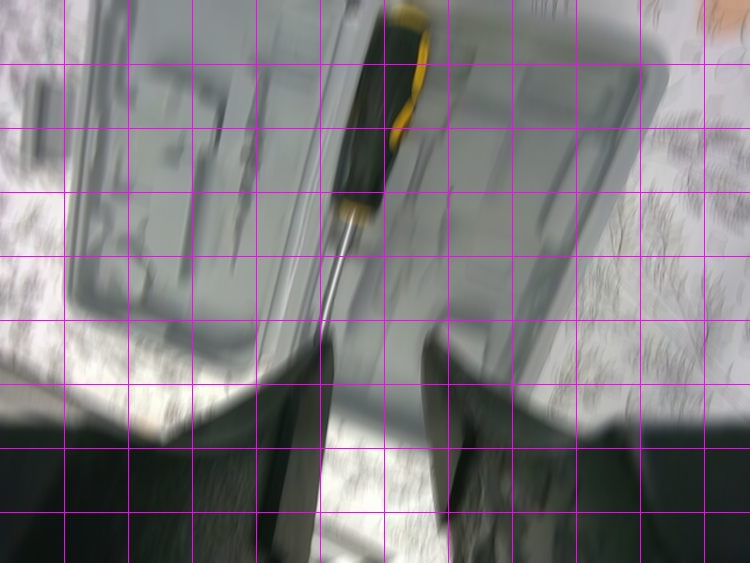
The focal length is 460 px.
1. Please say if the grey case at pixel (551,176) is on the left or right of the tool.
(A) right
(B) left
(A) right
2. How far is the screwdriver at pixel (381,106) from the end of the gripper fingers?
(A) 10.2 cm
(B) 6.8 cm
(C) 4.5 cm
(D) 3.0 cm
(A) 10.2 cm
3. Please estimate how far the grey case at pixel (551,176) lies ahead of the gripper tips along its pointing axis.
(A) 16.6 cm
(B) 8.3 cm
(B) 8.3 cm
